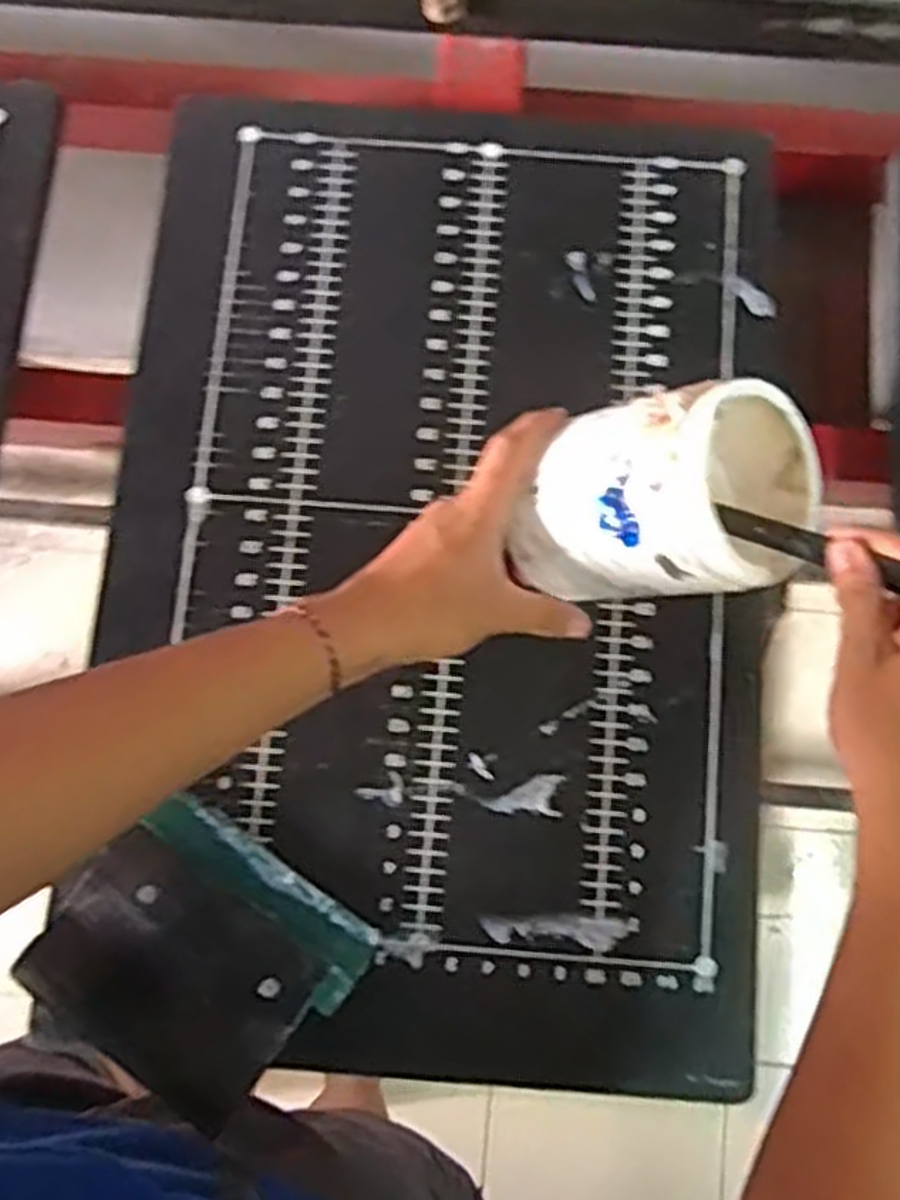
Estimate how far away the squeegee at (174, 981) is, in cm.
56.2
